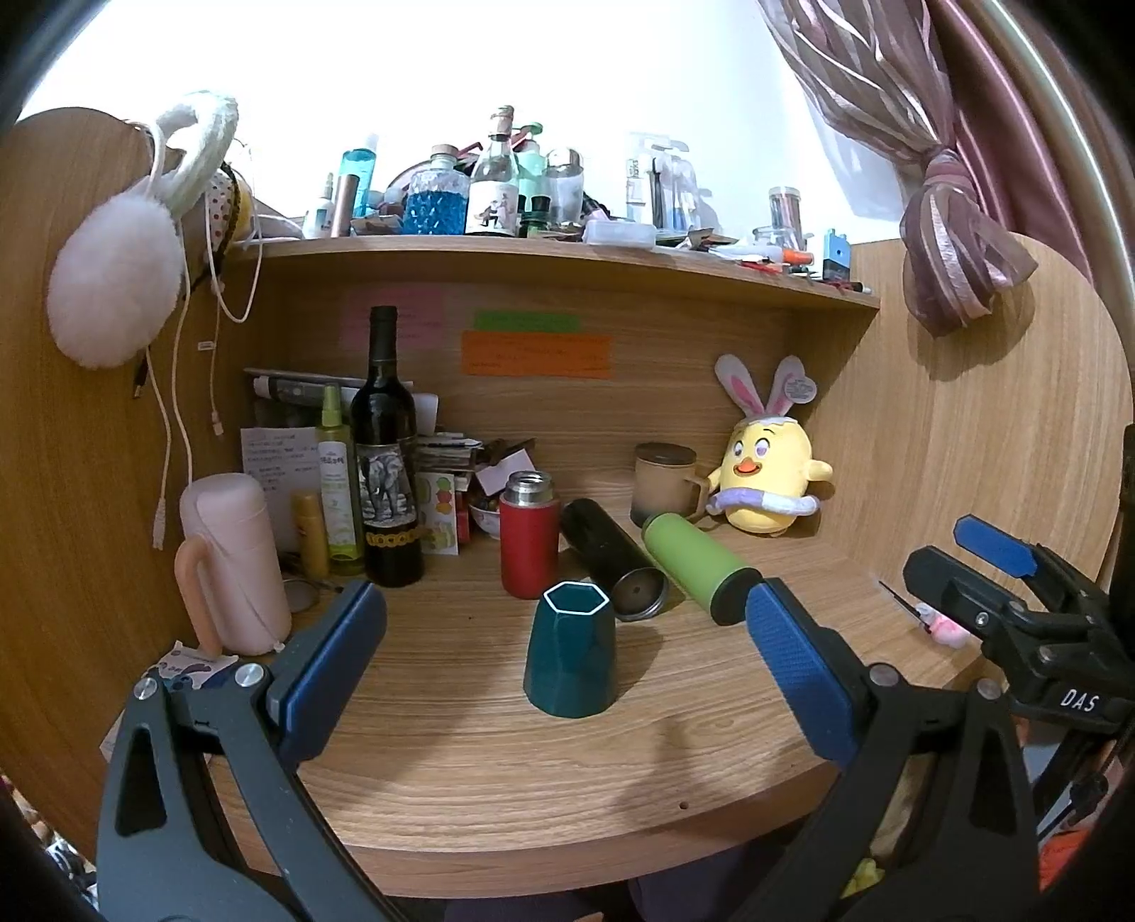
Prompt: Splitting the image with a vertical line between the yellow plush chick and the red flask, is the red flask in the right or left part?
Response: left

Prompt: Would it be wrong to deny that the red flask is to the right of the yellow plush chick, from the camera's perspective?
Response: no

